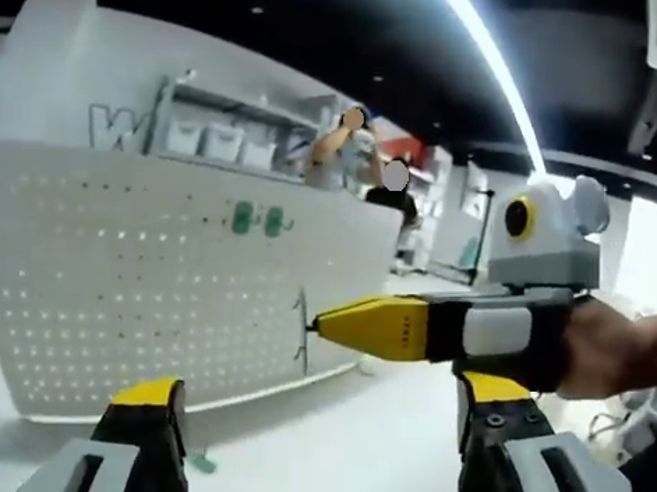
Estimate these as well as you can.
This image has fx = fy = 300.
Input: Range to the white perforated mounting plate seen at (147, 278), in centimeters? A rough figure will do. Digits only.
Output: 31
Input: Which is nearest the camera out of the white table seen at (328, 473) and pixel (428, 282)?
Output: white table seen at (328, 473)
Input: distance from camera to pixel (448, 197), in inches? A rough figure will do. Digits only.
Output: 205
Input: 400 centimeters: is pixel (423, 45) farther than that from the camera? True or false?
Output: false
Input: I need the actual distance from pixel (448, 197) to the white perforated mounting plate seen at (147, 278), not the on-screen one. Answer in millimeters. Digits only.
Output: 5568
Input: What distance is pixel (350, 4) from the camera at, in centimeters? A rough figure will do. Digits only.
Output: 188
